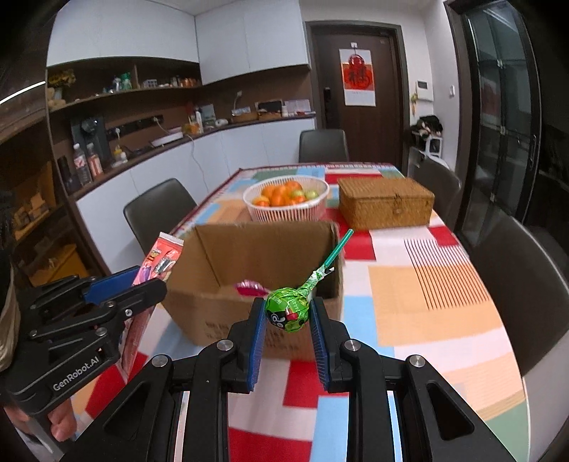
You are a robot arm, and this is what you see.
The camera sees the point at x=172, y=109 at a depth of 161.0 cm.
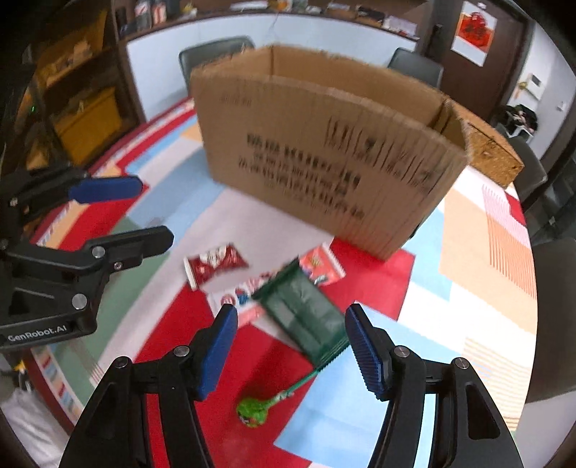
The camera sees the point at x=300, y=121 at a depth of 13.6 cm.
